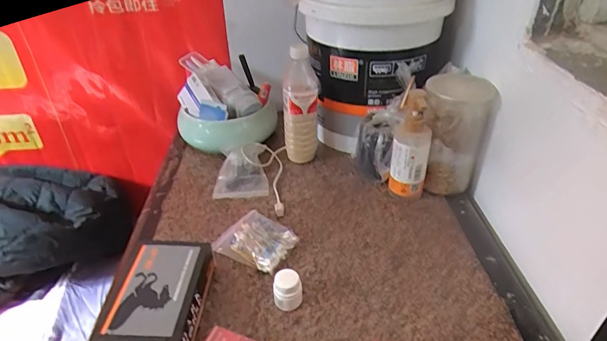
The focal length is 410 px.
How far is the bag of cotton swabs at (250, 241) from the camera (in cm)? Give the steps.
Edges: (228, 227), (285, 258)
Actual size ≈ 10.0 cm
Size in pixels = √((285 - 228)² + (258 - 227)²) = 65 px
Distance = focal length × actual size / size in pixels = 410 × 10.0 / 65 = 63.1 cm
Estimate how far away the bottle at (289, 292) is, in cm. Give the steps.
Edges: (287, 268), (287, 311)
Actual size ≈ 5.7 cm
Size in pixels = 311 - 268 = 43 px
Distance = focal length × actual size / size in pixels = 410 × 5.7 / 43 = 54.3 cm
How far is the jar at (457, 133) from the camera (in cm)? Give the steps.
Edges: (460, 72), (460, 193)
Actual size ≈ 21.4 cm
Size in pixels = 193 - 72 = 121 px
Distance = focal length × actual size / size in pixels = 410 × 21.4 / 121 = 72.5 cm
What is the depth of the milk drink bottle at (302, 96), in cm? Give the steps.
Edges: (300, 43), (300, 163)
Actual size ≈ 23.0 cm
Size in pixels = 163 - 43 = 120 px
Distance = focal length × actual size / size in pixels = 410 × 23.0 / 120 = 78.6 cm
